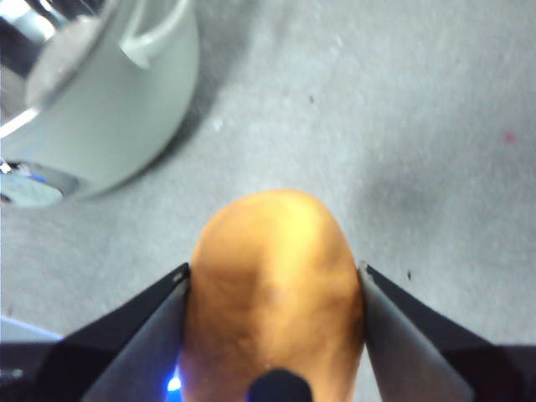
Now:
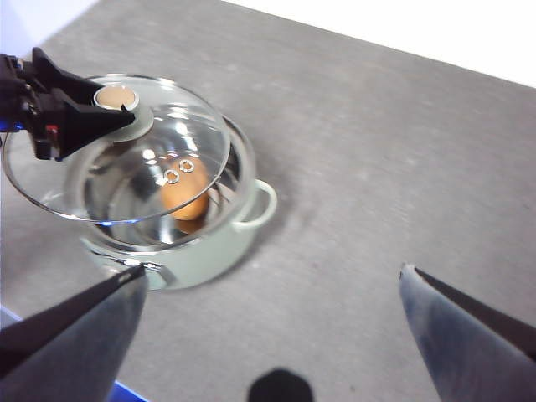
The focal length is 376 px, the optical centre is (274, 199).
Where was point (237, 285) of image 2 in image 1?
[196, 162]
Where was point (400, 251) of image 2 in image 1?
[453, 33]
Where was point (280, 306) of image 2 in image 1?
[269, 178]
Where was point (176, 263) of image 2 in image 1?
[46, 154]
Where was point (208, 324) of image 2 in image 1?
[169, 230]
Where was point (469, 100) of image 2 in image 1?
out of view
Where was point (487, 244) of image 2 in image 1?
out of view
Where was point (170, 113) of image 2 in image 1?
out of view
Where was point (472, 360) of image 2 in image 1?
on the gripper
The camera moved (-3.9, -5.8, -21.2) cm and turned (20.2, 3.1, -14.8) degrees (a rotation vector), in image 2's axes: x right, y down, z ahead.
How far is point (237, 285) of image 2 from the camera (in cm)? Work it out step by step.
In image 1: (196, 162)
Lens distortion: small
With the camera's turn undone = (196, 162) rotated by (-20.2, -3.1, 14.8) degrees = (168, 273)
Shift in x = 168 - 237 = -69 px
Pixels from centre = 168 - 274 = -106 px
Depth = (focal length * move right - pixels from centre * move ahead) / shift = (376 * (-3.9) - (-106) * (-21.2)) / (-69) = (-1466.4 - 2247.2) / (-69) = -3713.6 / (-69) = 53.8 cm
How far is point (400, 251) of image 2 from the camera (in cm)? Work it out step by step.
In image 1: (453, 33)
Lens distortion: small
With the camera's turn undone = (453, 33) rotated by (-20.2, -3.1, 14.8) degrees = (435, 219)
Shift in x = 435 - 400 = 35 px
Pixels from centre = 435 - 274 = 161 px
Depth = (focal length * move right - pixels from centre * move ahead) / shift = (376 * (-3.9) - 161 * (-21.2)) / 35 = (-1466.4 - (-3413.2)) / 35 = 1946.8 / 35 = 55.6 cm
